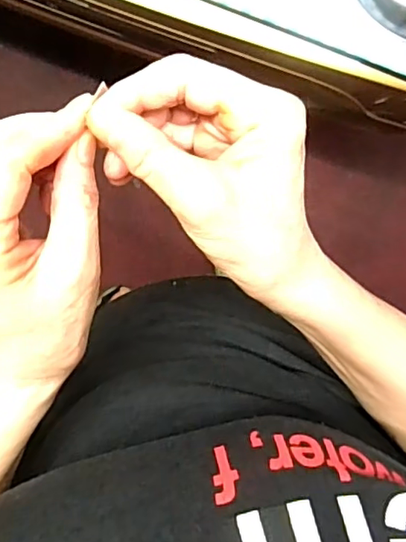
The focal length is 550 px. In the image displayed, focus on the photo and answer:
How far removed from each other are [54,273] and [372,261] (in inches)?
48.29

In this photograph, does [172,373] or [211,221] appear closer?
[211,221]

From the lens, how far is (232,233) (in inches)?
8.88

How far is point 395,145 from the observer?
4.269ft

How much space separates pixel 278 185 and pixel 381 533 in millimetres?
127

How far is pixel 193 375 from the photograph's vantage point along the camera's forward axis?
0.326m

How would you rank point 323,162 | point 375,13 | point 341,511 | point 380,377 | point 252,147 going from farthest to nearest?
point 323,162, point 375,13, point 380,377, point 252,147, point 341,511

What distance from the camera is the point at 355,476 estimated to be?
0.207 metres

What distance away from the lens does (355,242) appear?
4.429 ft

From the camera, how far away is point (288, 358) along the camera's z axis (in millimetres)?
389

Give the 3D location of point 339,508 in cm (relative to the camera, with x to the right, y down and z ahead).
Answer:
(4.6, 7.8, 20.1)

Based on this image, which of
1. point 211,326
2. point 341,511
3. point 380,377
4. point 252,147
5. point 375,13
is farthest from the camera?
point 375,13

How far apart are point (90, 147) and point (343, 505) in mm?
164

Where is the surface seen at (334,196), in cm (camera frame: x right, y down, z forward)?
(31.4, -18.4, 132.5)

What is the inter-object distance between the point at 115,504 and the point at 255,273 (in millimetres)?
101

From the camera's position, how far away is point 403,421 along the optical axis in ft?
1.077

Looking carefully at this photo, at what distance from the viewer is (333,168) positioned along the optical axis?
1.310m

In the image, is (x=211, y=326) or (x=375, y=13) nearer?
(x=211, y=326)

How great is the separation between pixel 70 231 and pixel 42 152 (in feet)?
0.114

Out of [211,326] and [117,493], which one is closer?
[117,493]

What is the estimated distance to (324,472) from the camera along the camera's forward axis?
0.682 ft

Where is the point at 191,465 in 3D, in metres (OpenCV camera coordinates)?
(-0.004, 0.070, 0.216)

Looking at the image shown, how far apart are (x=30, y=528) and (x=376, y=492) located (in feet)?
0.400
